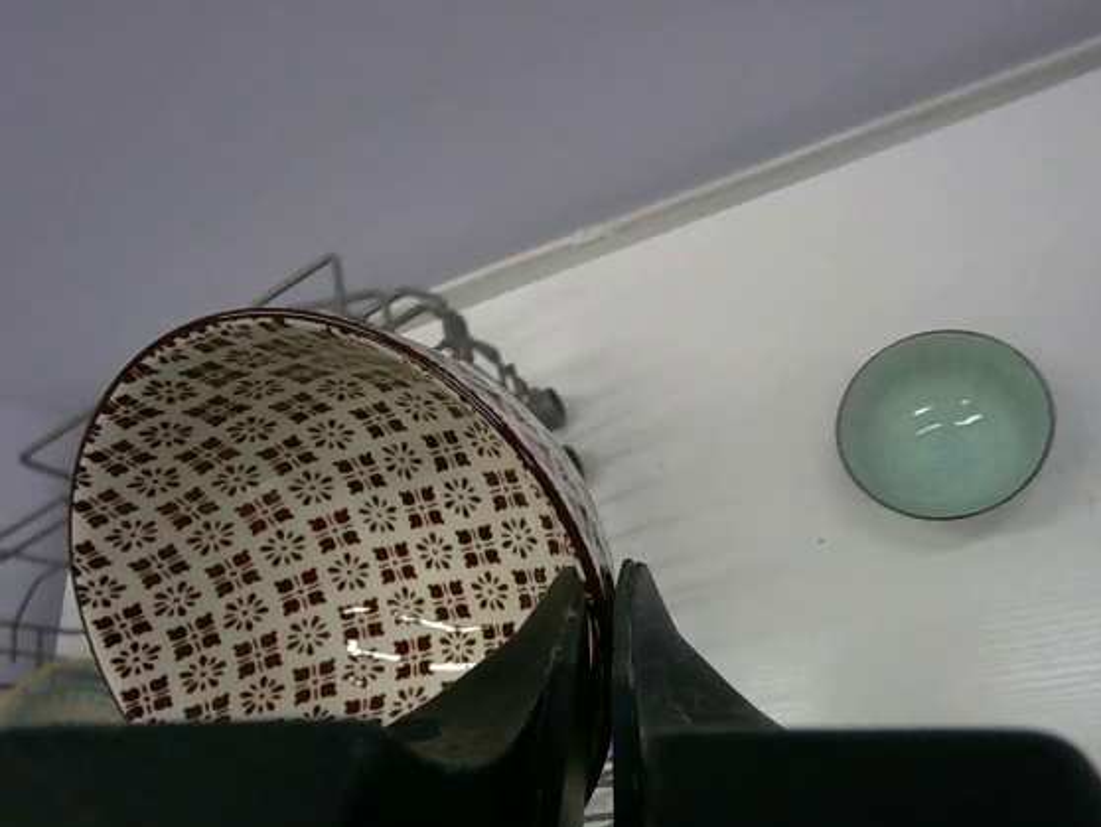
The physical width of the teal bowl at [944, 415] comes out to 0.111 m.
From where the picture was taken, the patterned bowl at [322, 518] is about 0.180 m away.
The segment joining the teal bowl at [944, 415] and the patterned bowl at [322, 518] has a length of 0.373 m.
